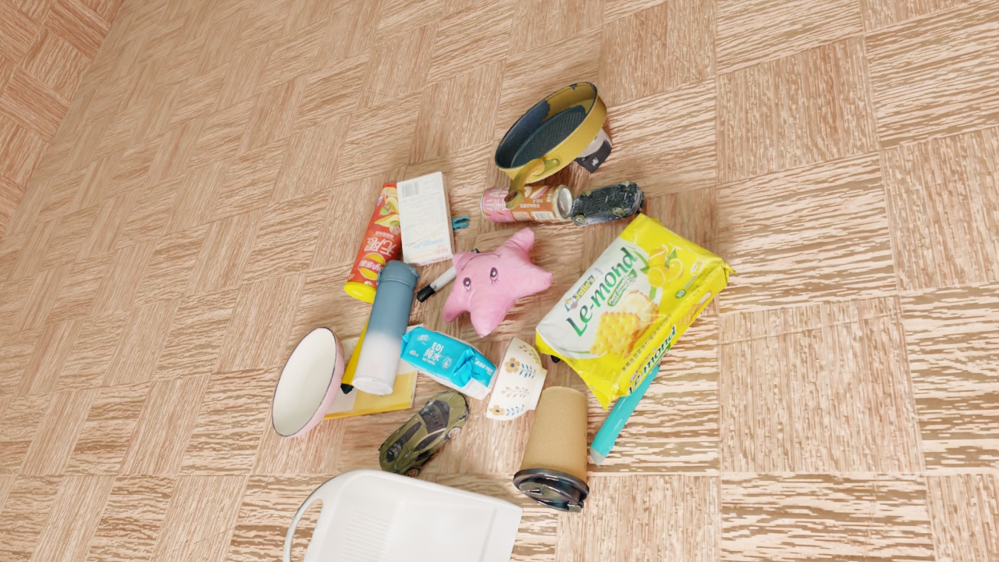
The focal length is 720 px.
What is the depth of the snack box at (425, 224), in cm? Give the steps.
Opposite edges: (418, 176), (429, 264)
True size parallel to the image plane: about 15.1 cm
Apparent size = sqrt((429 - 418)^2 + (264 - 176)^2) = 89 px
Distance from the camera = focal length * true size / apparent size = 720 * 15.1 / 89 = 122.2 cm
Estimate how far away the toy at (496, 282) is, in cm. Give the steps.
Opposite edges: (442, 318), (550, 272)
True size parallel to the image plane: about 17.6 cm
Apparent size = sqrt((550 - 442)^2 + (318 - 272)^2) = 117 px
Distance from the camera = focal length * true size / apparent size = 720 * 17.6 / 117 = 108.3 cm
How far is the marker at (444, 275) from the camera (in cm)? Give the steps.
Opposite edges: (416, 299), (479, 251)
True size parallel to the image plane: about 12.9 cm
Apparent size = sqrt((479 - 416)^2 + (299 - 251)^2) = 79 px
Distance from the camera = focal length * true size / apparent size = 720 * 12.9 / 79 = 117.6 cm
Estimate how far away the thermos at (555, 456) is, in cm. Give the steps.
Opposite edges: (580, 391), (543, 505)
True size parallel to the image plane: about 14.9 cm
Apparent size = sqrt((580 - 543)^2 + (505 - 391)^2) = 120 px
Distance from the camera = focal length * true size / apparent size = 720 * 14.9 / 120 = 89.4 cm
